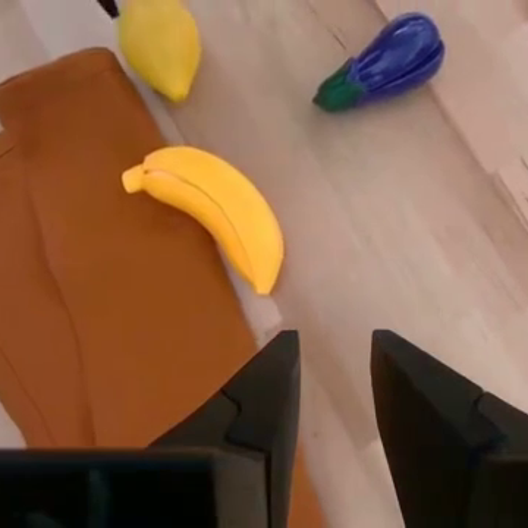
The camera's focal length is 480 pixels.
### How wide should I open the fingers to get around the eggplant? Use inches. Tell me briefly.
The eggplant is roughly 1.2 in across.

### How far is the banana at (185, 176) away from the eggplant at (396, 63)? Use inches. Answer in a sentence.
A straight line from the banana at (185, 176) to the eggplant at (396, 63) would be 5.0 in long.

### I'd like the distance from the camera to the cloth at (77, 272). Use inches. Answer in a sentence.
The cloth at (77, 272) appears at a camera distance of 10.3 in.

